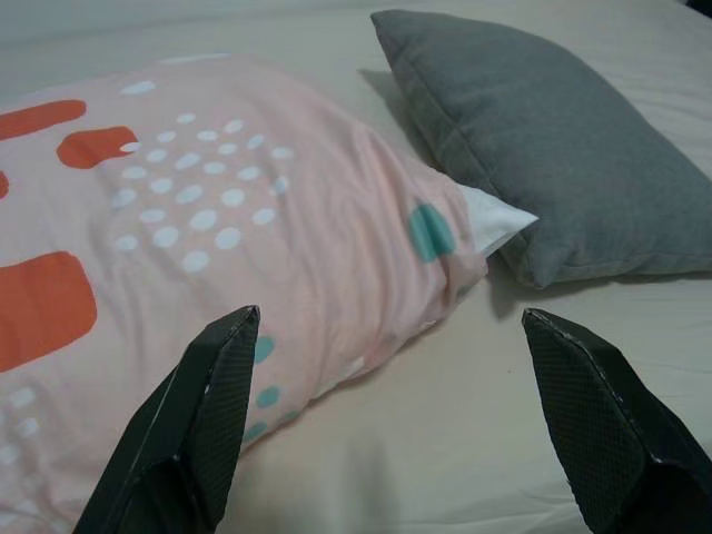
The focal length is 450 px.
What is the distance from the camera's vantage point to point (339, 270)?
0.878 ft

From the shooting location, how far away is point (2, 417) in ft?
0.679

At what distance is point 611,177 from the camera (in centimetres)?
35.4

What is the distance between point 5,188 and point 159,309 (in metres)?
0.129

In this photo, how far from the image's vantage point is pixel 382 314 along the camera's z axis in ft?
0.912

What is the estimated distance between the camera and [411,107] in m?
0.497

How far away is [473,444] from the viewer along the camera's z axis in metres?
0.321

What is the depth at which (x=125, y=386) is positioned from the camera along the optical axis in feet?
0.740

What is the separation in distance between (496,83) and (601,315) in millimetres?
231

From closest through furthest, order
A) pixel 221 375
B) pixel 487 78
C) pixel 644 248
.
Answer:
pixel 221 375
pixel 644 248
pixel 487 78

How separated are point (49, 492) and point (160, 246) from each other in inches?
5.04

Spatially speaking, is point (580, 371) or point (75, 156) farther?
point (75, 156)

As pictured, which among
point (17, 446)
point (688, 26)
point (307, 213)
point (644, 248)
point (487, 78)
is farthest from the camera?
point (688, 26)

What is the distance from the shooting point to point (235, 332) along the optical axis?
93mm

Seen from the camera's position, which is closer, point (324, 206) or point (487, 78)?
point (324, 206)

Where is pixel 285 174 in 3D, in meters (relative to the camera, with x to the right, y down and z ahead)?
(-0.046, -0.056, 0.286)

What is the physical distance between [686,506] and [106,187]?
0.299m

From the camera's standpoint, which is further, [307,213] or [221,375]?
[307,213]

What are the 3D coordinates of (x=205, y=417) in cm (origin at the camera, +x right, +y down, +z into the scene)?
(-2.5, 2.6, 7.4)

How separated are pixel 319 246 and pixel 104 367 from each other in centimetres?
12.9

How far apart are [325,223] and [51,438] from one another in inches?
6.92

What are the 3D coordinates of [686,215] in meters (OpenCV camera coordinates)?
(0.271, -0.039, 0.370)

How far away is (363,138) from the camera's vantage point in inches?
12.12
